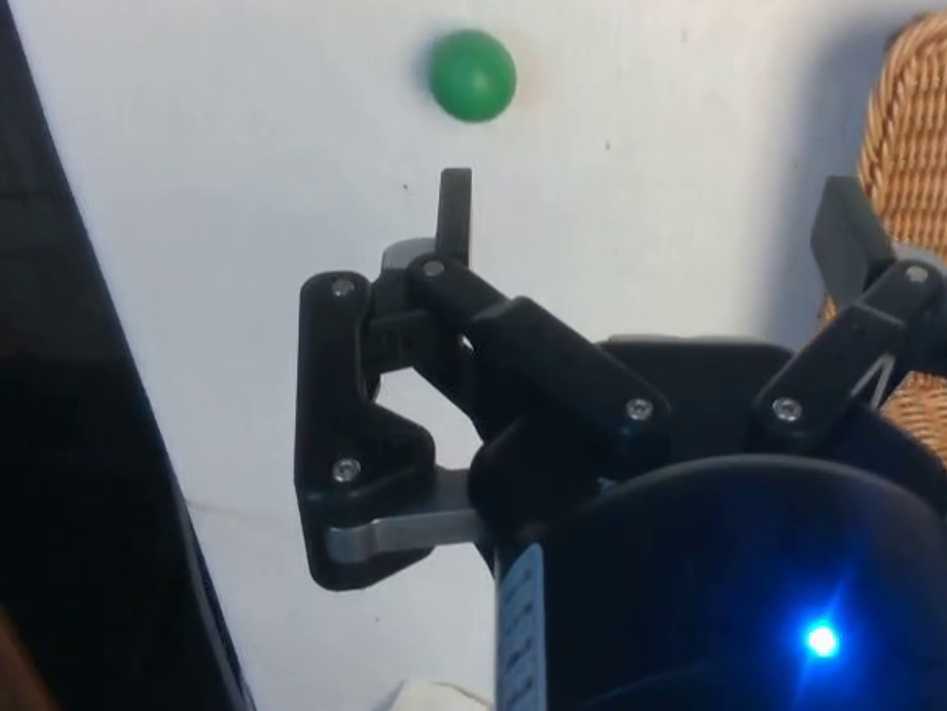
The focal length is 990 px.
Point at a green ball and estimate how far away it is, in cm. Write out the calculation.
Position in the image: (474, 66)
Edges: (472, 30), (472, 121)
Span in the image = 121 − 30 = 91 px
Physical span ≈ 4.2 cm
Depth = focal length × physical span / span in the image = 990 × 4.2 / 91 = 45.7 cm
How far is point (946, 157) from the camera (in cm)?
52.9
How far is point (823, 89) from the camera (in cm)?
51.9
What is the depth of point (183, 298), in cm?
59.8
